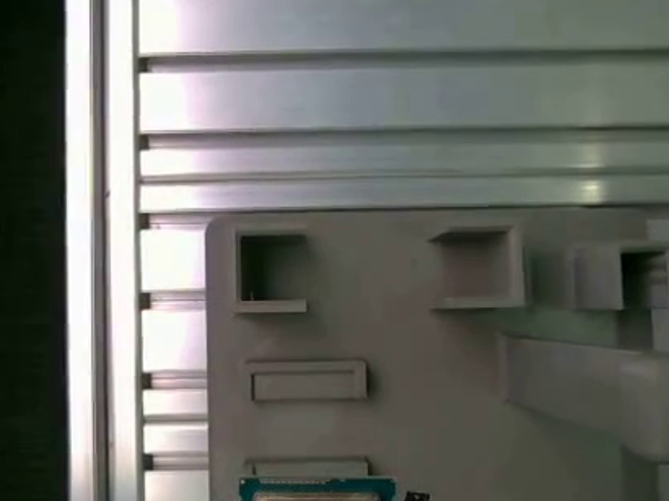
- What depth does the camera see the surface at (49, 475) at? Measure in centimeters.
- 110.2 cm
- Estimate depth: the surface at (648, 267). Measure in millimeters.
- 304 mm
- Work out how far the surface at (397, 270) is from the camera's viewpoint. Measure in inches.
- 12.6 in
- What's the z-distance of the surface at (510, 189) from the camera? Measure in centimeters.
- 33.4 cm
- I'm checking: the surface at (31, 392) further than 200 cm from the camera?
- no
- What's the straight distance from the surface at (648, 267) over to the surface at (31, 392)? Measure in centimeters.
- 109.1 cm
